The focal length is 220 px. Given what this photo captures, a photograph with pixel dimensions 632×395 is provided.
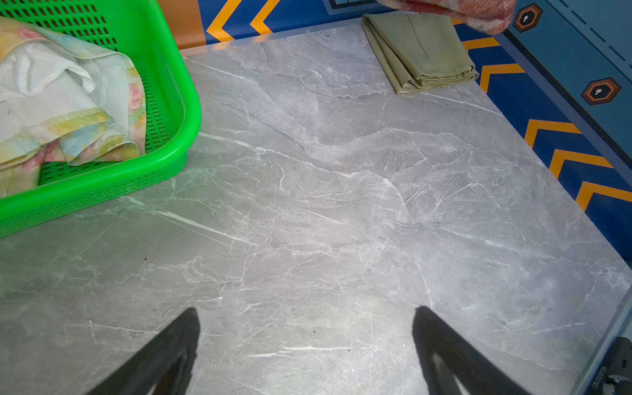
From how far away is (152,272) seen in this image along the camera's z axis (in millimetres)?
256

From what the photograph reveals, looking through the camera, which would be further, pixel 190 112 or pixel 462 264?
pixel 462 264

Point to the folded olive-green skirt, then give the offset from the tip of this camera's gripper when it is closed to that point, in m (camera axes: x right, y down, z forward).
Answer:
(424, 51), offset (0.253, -0.339, 0.386)

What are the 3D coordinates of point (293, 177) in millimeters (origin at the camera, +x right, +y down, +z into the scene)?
(-22, -23, 336)

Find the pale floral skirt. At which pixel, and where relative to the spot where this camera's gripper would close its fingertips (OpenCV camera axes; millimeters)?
[68,102], offset (-269, -147, 154)

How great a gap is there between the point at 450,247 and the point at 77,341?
482mm

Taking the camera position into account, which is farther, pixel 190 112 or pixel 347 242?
pixel 347 242

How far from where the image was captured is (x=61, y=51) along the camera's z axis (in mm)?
248

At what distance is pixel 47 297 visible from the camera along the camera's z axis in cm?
22.8

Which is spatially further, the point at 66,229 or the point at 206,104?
the point at 206,104

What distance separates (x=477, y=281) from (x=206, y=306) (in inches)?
15.34

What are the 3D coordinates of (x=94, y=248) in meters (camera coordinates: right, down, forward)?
(-0.243, 0.058, 0.252)

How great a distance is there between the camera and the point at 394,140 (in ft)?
1.334

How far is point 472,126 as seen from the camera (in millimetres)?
467

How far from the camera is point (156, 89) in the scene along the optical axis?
13.04 inches

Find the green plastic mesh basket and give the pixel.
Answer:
(178,102)

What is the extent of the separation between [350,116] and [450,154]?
20.7 cm

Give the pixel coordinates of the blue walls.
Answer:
[581,51]

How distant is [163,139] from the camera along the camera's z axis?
309 millimetres

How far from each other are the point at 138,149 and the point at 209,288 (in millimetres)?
184

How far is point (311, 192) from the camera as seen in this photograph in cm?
33.4
